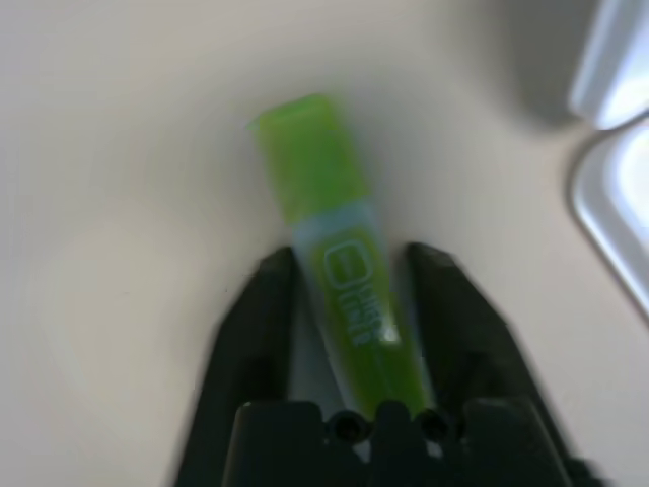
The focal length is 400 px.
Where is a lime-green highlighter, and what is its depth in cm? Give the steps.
Location: (318, 182)
Endpoints: (304, 274), (383, 248)
Size in pixels = √((383 − 304)² + (274 − 248)²) = 83 px
Real size ≈ 2.1 cm
Depth = focal length × real size / size in pixels = 400 × 2.1 / 83 = 10.1 cm
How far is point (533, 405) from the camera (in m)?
0.063
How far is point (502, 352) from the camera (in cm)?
7.4
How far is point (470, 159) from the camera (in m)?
0.112
